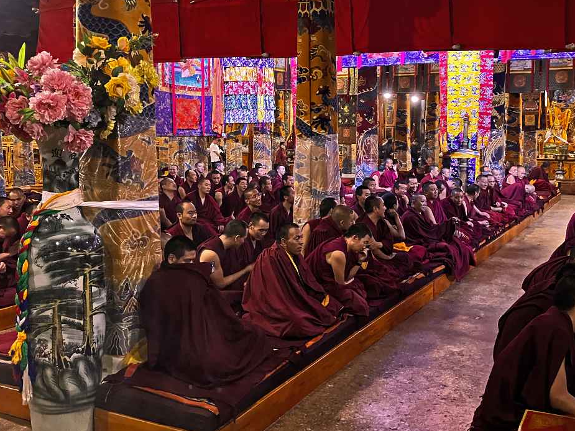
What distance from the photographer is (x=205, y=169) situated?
49.4 feet

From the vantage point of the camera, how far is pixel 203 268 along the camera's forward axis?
4.04 metres

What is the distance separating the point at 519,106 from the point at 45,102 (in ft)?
56.2

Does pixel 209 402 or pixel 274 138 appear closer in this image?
pixel 209 402

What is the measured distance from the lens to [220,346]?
3901mm

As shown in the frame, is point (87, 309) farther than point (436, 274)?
No

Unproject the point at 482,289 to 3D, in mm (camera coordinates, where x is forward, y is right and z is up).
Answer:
(7449, 2284, -862)

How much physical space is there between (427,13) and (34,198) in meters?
6.57

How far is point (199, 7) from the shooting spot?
8.41 m

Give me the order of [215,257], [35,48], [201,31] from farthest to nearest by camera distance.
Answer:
[35,48] > [201,31] > [215,257]

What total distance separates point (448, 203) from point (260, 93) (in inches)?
388

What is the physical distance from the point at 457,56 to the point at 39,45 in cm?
881

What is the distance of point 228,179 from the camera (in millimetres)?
11402

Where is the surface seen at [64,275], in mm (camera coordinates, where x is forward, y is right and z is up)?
(3474, -1192, -322)

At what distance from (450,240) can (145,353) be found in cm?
515

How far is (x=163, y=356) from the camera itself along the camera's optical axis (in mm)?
3880

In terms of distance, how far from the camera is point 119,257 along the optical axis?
397cm

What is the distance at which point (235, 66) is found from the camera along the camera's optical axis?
1777 centimetres

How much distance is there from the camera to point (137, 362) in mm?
4028

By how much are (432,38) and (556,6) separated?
4.14 feet

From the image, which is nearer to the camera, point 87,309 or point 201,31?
point 87,309

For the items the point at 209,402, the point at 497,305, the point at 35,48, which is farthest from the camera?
the point at 35,48

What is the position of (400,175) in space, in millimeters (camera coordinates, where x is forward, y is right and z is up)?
(17116, 3025, 1071)
